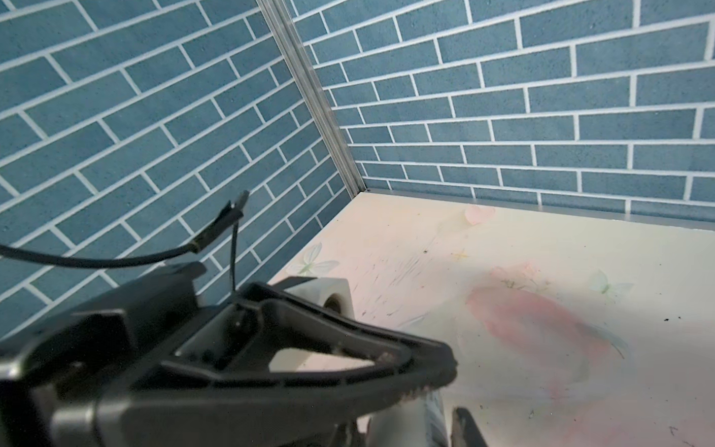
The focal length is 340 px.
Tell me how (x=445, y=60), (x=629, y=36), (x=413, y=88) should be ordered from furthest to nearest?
(x=413, y=88), (x=445, y=60), (x=629, y=36)

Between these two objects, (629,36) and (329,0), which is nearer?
(629,36)

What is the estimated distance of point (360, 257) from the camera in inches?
23.96

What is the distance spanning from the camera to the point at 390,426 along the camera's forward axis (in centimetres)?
8.4

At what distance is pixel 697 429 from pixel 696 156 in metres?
0.285

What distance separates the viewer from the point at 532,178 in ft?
1.717

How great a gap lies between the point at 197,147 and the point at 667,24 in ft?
2.171

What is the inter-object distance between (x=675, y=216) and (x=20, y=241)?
85.7 cm

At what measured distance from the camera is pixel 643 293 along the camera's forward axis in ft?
1.103

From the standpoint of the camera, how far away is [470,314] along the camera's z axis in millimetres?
416

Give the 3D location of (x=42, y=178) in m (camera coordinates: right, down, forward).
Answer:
(-0.406, -0.055, 0.511)

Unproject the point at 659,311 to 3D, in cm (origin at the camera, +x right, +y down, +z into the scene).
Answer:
(31.2, 8.5, 31.5)

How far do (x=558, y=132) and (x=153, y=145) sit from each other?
2.008 feet

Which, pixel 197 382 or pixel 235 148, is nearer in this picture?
pixel 197 382

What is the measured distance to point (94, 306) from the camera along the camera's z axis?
107mm

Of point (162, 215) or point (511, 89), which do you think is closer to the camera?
point (511, 89)

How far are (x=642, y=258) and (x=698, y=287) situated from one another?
61 mm

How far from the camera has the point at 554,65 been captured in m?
0.406

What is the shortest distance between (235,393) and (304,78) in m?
0.717

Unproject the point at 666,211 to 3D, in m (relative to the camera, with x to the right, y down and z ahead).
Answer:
(0.415, -0.016, 0.409)

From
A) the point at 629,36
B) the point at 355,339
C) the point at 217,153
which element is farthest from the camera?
the point at 217,153

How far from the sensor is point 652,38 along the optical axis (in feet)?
1.070

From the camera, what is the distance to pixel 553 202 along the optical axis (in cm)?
52.2
